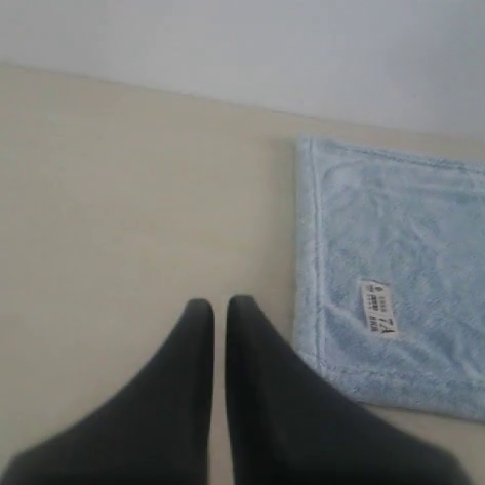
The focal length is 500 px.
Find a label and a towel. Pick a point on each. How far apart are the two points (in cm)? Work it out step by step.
Label: pixel (378, 308), depth ≈ 38.2 cm
Towel: pixel (436, 277), depth ≈ 41.9 cm
Gap in the image plane ≈ 6.2 cm
Depth gap = 41.9 − 38.2 = 3.7 cm
Distance = √(gap in the image plane² + depth gap²) = √(6.2² + 3.7²) = 7.2 cm
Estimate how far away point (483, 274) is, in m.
0.43
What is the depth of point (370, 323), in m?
0.37
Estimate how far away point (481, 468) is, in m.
0.28
